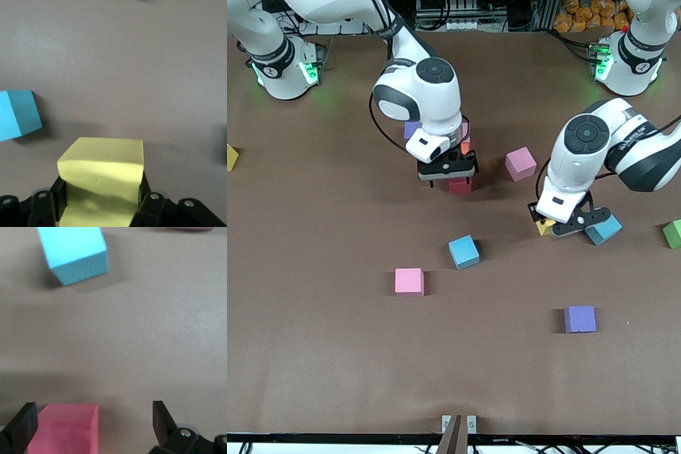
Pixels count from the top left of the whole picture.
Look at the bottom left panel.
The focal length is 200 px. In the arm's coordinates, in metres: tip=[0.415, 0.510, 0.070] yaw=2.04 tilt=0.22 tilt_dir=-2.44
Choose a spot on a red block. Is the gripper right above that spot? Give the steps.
Red block: pixel (64, 429)
Spot straight below the gripper: (102, 388)
Error right in the picture ≈ -0.031 m
Error up in the picture ≈ -0.026 m
Picture right, in the arm's axes = (cos(yaw), sin(yaw)) = (cos(2.04), sin(2.04)) = (-0.452, 0.892)
Picture up, in the arm's axes = (-sin(yaw), cos(yaw)) = (-0.892, -0.452)
Move = error right * picture right + error up * picture up = -0.031 * (-0.452, 0.892) + (-0.026) * (-0.892, -0.452) = (0.037, -0.016) m
New position = tip + move = (0.415, 0.510) + (0.037, -0.016) = (0.452, 0.494) m
Distance to move = sqrt(0.037^2 + (-0.016)^2) = 0.040 m
Lined up (within 0.02 m)? 0.040 >= 0.02, so no
